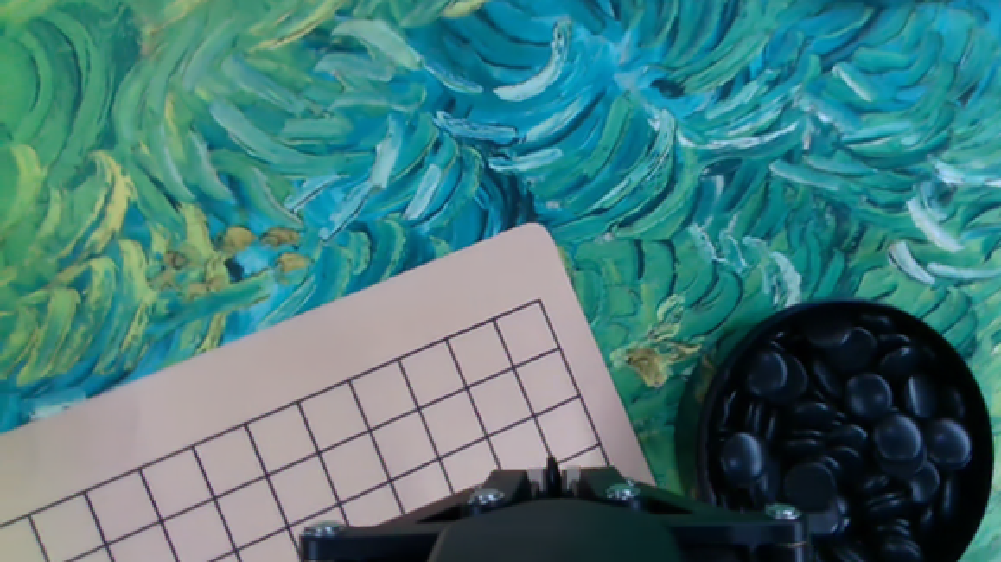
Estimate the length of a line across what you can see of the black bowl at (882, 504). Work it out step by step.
Real size ≈ 12.9 cm
Edges: (729, 356), (979, 523)
Apparent size = sqrt((979 - 729)^2 + (523 - 356)^2) = 301 px
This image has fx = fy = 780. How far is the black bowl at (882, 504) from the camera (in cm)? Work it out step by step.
Depth = focal length * real size / apparent size = 780 * 12.9 / 301 = 33.4 cm
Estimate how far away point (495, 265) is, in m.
0.356
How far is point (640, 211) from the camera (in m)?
0.368
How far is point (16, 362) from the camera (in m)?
0.324
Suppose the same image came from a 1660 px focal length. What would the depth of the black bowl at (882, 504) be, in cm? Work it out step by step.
Depth = focal length * real size / apparent size = 1660 * 12.9 / 301 = 71.1 cm
